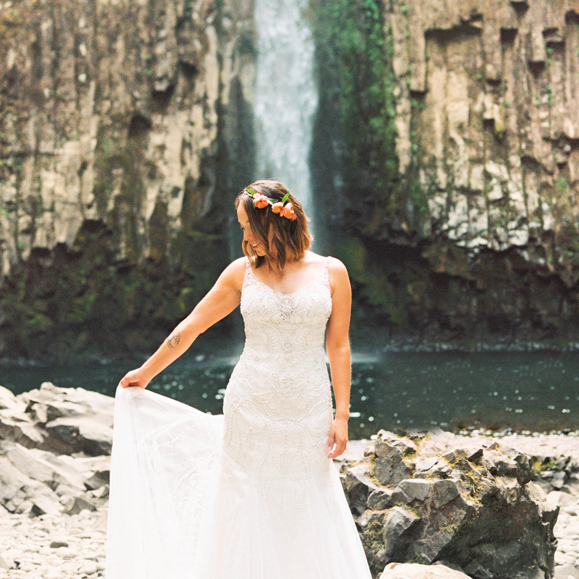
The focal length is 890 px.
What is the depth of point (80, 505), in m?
6.605
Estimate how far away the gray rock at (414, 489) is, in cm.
471.9
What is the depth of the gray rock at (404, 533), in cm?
464.5
